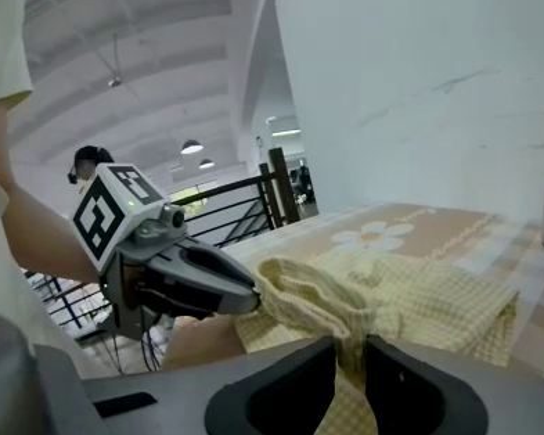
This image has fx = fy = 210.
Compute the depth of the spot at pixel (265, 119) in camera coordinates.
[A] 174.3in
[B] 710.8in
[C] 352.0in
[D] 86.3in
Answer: A
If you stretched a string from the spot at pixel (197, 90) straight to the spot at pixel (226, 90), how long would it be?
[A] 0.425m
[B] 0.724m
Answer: B
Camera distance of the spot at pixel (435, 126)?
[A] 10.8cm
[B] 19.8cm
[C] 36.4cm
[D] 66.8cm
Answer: C
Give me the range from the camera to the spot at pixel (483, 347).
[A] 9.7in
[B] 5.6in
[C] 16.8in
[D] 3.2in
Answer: D
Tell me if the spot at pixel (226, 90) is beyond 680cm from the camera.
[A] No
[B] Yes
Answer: A
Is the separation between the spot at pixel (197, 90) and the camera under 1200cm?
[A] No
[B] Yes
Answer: B
